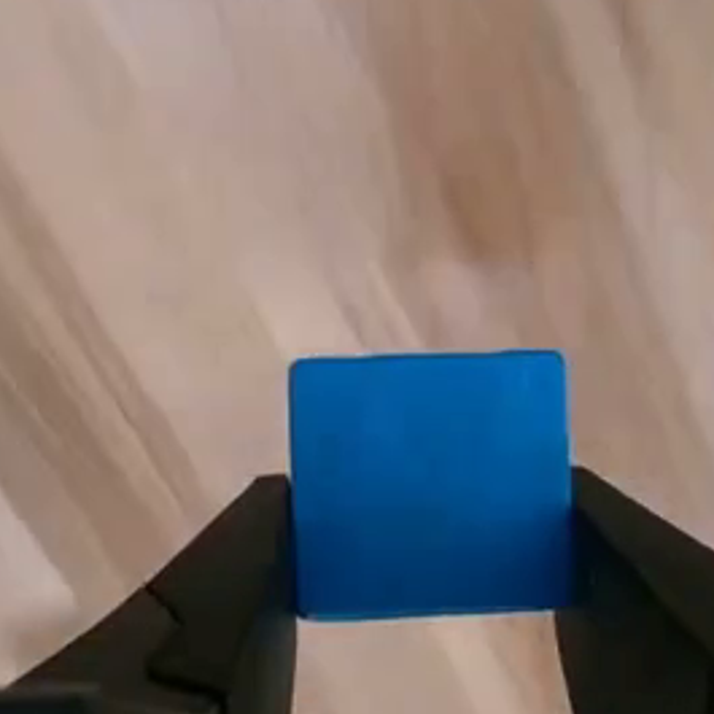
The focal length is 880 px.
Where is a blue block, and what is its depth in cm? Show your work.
Location: (429, 435)
Endpoints: (293, 490), (571, 479)
Apparent size = √((571 - 293)² + (490 - 479)²) = 278 px
True size ≈ 2.8 cm
Depth = focal length · true size / apparent size = 880 · 2.8 / 278 = 8.9 cm
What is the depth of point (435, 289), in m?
0.180
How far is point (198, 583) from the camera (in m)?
0.075
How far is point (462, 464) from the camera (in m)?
0.088
